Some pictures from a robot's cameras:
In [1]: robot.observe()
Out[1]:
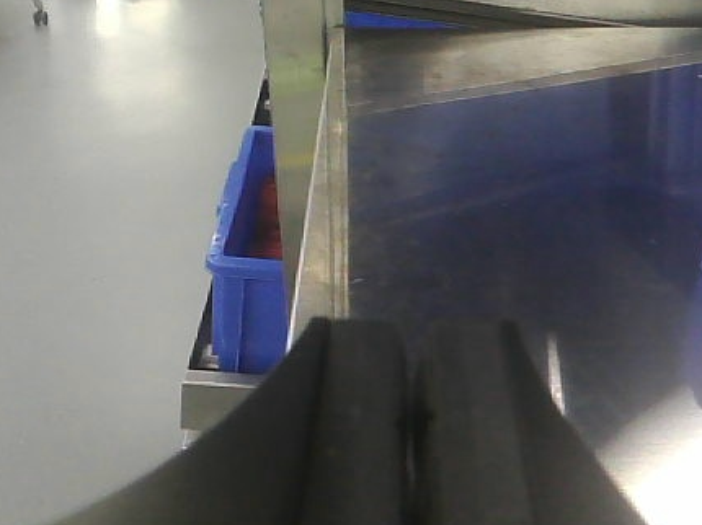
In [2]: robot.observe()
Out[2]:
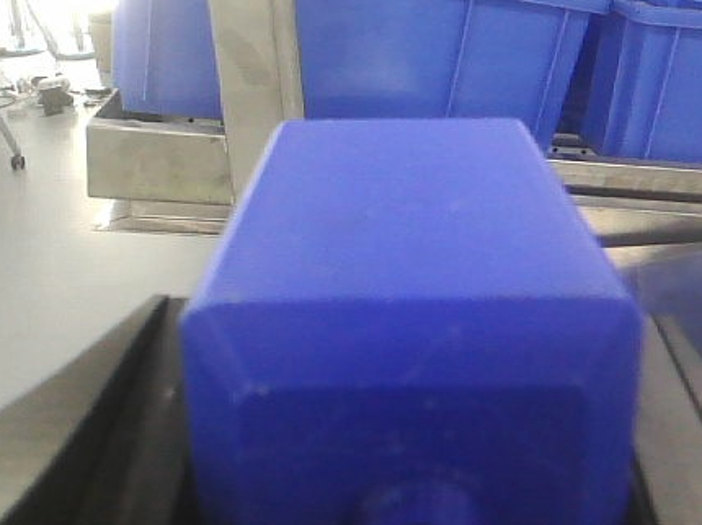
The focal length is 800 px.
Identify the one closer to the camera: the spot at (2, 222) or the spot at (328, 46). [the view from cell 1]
The spot at (328, 46)
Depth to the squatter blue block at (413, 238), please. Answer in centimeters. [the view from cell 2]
8.7 cm
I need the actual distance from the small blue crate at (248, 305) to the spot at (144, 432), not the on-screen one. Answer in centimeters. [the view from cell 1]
54.8 cm
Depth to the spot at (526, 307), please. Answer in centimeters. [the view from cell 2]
7.2 cm
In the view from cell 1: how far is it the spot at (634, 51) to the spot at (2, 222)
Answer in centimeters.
168.8 cm
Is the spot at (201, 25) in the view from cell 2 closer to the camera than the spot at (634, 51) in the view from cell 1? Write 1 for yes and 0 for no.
0
